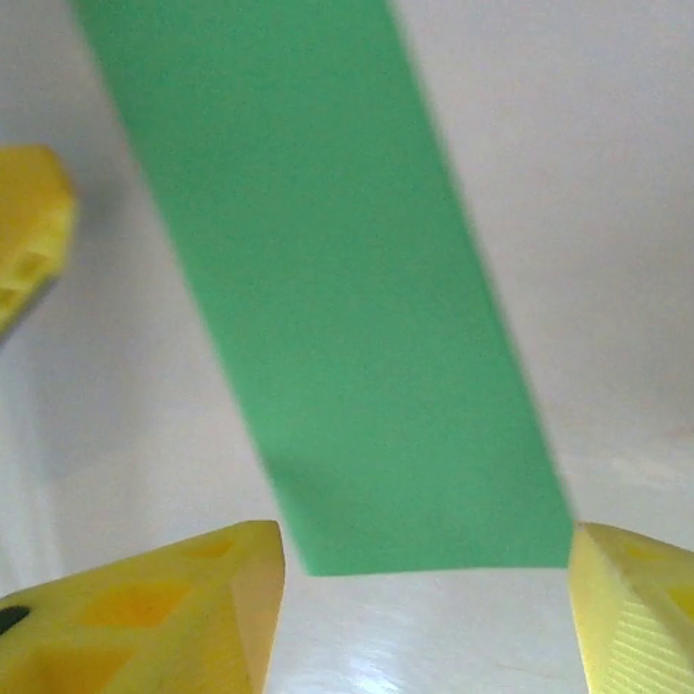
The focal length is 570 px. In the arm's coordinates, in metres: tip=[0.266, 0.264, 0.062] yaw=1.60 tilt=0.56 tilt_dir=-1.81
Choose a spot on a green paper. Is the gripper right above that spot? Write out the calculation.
Green paper: at (275, 116)
Where the gripper would land: (534, 435)
Error right in the picture ~ -0.073 m
Error up in the picture ~ 0.071 m
Picture right, in the arm's axes = (cos(yaw), sin(yaw)) = (cos(1.60), sin(1.60)) = (-0.029, 1.000)
Picture up, in the arm's axes = (-sin(yaw), cos(yaw)) = (-1.000, -0.029)
Move = error right * picture right + error up * picture up = -0.073 * (-0.029, 1.000) + 0.071 * (-1.000, -0.029) = (-0.069, -0.075) m
New position = tip + move = (0.266, 0.264) + (-0.069, -0.075) = (0.197, 0.189) m
Distance to move = sqrt((-0.069)**2 + (-0.075)**2) = 0.102 m
Lined up (within 0.02 m)? 0.102 >= 0.02, so no
